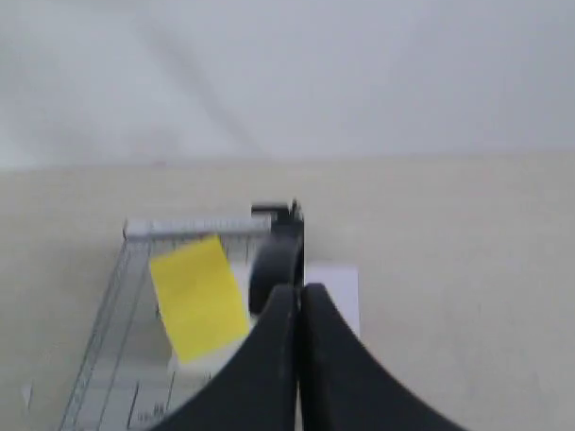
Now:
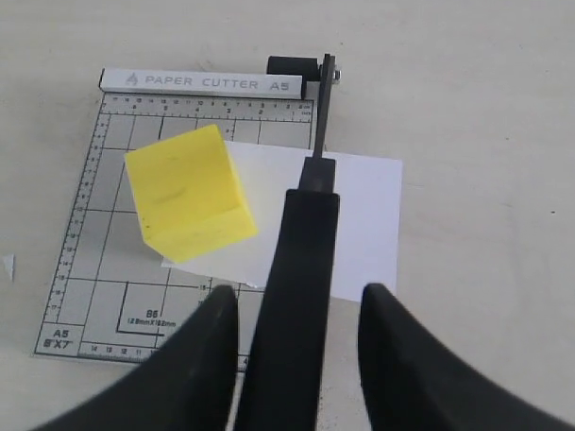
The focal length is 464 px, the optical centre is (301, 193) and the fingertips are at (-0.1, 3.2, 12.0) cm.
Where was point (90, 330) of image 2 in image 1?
[103, 430]
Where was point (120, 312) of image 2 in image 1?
[130, 412]
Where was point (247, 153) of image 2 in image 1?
[239, 272]
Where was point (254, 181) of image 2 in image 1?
[245, 291]
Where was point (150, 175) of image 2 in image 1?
[169, 274]
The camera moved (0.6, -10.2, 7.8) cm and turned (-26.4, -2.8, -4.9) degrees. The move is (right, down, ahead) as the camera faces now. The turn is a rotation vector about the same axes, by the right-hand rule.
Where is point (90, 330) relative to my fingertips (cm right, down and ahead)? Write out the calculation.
Match in image 1: (103, 430)
Lens distortion: small
Without the rotation = (103, 430) rotated by (26.4, 2.8, 4.9) degrees = (140, 182)
Disparity in y = 182 − 330 = -148 px
Pixels from centre = 182 − 193 = -11 px
Depth = (focal length × move down − pixels from centre × move ahead) / disparity = (464 × (-10.2) − (-11) × 7.8) / (-148) = (-4732.8 − (-85.8)) / (-148) = -4647 / (-148) = 31.4 cm
Right of the camera ≈ -14.1 cm
Down from the camera ≈ 9.2 cm
From the fingertips = (right, down, depth) − fingertips = (-14.1, 9.2, 31.4) − (-0.1, 3.2, 12.0) = (-14.0, 6.0, 19.4) cm
Would closing now pinch that exact spot? no
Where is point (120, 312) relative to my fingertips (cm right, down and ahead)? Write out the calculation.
Match in image 1: (130, 412)
Lens distortion: small
Without the rotation = (130, 412) rotated by (26.4, 2.8, 4.9) degrees = (162, 170)
Disparity in y = 170 − 312 = -142 px
Pixels from centre = 170 − 193 = -23 px
Depth = (focal length × move down − pixels from centre × move ahead) / disparity = (464 × (-10.2) − (-23) × 7.8) / (-142) = (-4732.8 − (-179.4)) / (-142) = -4553.4 / (-142) = 32.1 cm
Right of the camera ≈ -12.3 cm
Down from the camera ≈ 8.1 cm
From the fingertips = (right, down, depth) − fingertips = (-12.3, 8.1, 32.1) − (-0.1, 3.2, 12.0) = (-12.2, 4.9, 20.1) cm
Would closing now pinch that exact spot? no
